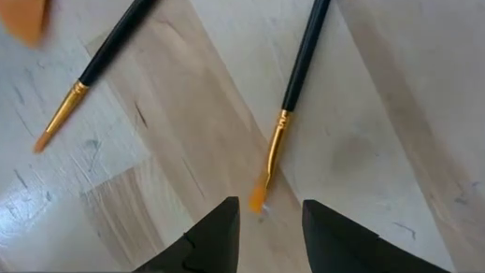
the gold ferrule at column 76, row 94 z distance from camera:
116 mm.
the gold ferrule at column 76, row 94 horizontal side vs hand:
Left.
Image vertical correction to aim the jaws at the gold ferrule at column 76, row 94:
Up.
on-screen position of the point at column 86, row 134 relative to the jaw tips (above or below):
Above.
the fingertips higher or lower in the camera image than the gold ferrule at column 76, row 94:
Lower.
